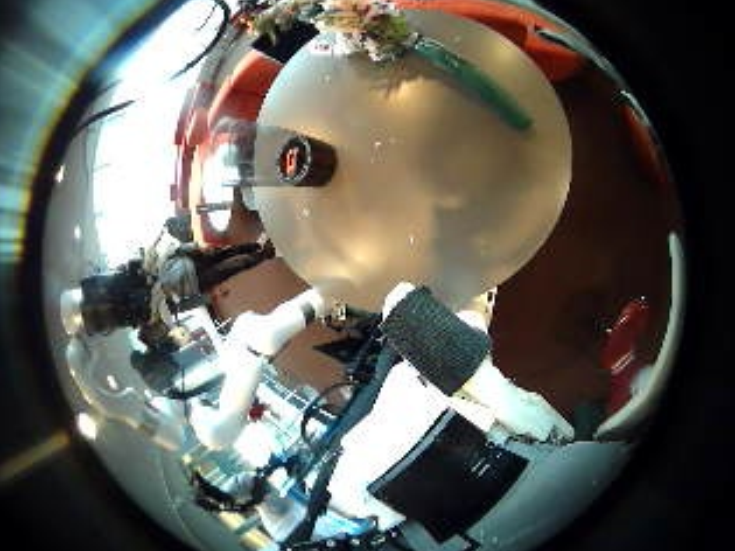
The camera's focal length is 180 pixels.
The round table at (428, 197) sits 12.2 inches from the camera.
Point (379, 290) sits 17.2 inches from the camera.
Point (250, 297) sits 101.3 inches from the camera.
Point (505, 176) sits 9.1 inches from the camera.
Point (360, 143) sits 12.9 inches from the camera.
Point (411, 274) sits 15.0 inches from the camera.
